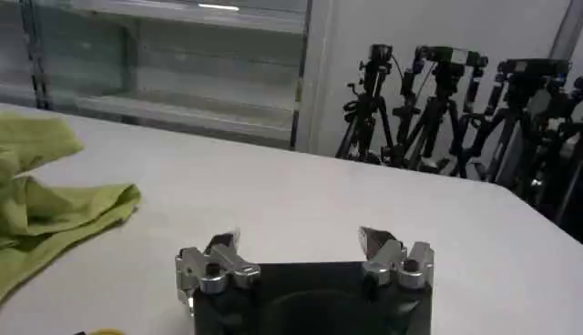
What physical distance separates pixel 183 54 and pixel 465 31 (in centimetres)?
132.8

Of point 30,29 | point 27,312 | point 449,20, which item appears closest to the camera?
point 27,312

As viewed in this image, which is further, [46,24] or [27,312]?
[46,24]

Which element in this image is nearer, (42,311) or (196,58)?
(42,311)

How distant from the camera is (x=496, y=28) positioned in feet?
4.660

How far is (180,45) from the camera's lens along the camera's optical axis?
1.342 meters

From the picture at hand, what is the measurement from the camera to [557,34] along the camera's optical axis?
4.582ft

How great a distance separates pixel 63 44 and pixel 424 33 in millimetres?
1574

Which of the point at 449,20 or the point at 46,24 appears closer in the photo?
the point at 46,24

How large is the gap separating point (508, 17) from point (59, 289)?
1.877 meters

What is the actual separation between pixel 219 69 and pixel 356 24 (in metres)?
0.664

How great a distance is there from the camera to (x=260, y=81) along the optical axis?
4.428 ft

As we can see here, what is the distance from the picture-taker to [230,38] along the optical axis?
1.310m

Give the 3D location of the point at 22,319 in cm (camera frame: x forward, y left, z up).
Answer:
(27.4, 24.9, -13.3)

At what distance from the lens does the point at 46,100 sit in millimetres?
1165

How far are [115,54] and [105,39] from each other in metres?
0.068

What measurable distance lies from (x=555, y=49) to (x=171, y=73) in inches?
69.75

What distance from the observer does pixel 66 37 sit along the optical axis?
1.193m

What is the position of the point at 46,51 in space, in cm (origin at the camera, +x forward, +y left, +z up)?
(112.3, 93.4, 45.9)

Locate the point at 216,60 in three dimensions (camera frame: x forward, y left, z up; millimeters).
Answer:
(1349, 354, 506)

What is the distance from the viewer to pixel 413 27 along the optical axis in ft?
4.720

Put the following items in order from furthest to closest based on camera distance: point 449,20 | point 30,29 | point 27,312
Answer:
1. point 449,20
2. point 30,29
3. point 27,312

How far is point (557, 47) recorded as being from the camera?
1.384 meters
